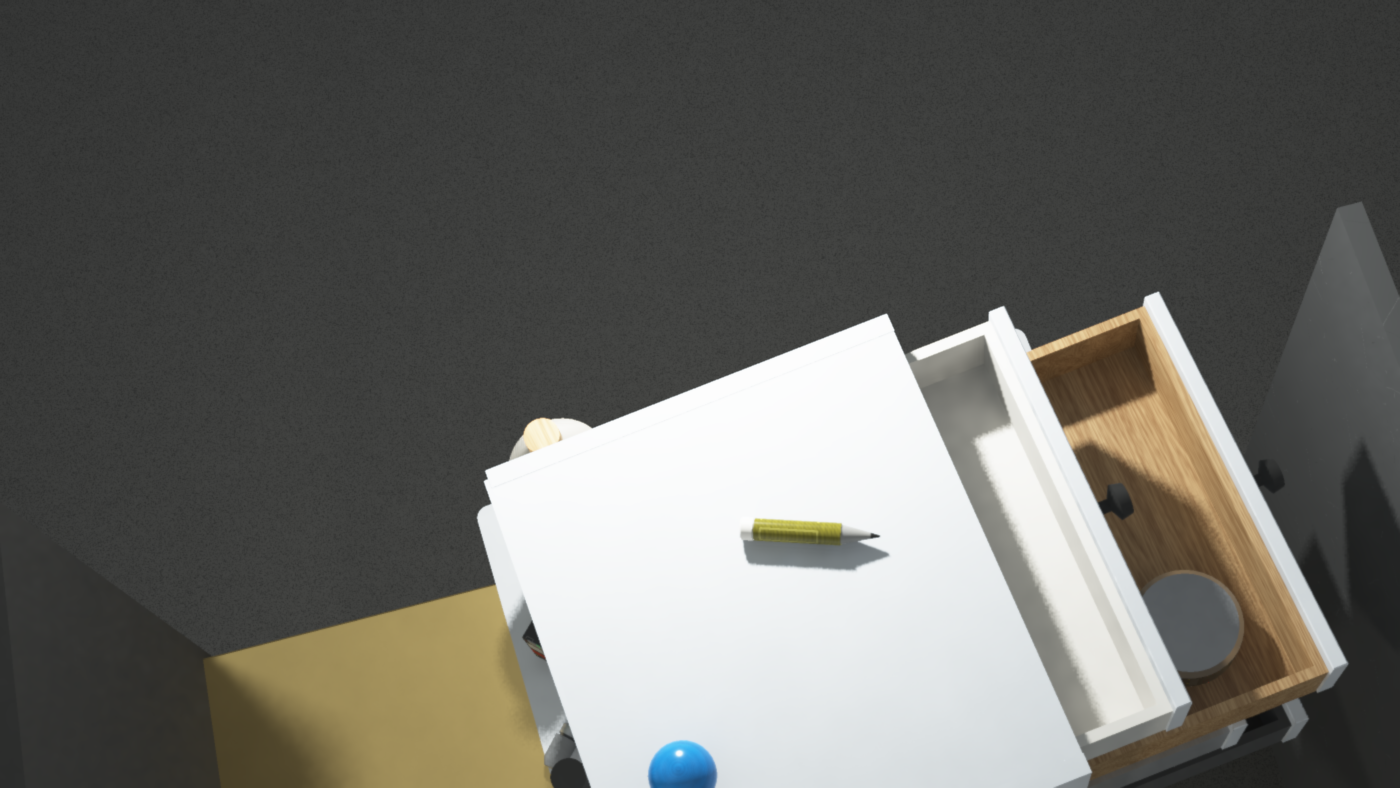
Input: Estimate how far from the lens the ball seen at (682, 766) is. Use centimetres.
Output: Looks like 139cm.
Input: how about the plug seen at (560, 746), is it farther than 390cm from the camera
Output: No.
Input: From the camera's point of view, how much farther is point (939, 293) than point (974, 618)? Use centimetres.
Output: 127cm farther.
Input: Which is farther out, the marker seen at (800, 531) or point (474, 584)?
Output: Point (474, 584), by depth.
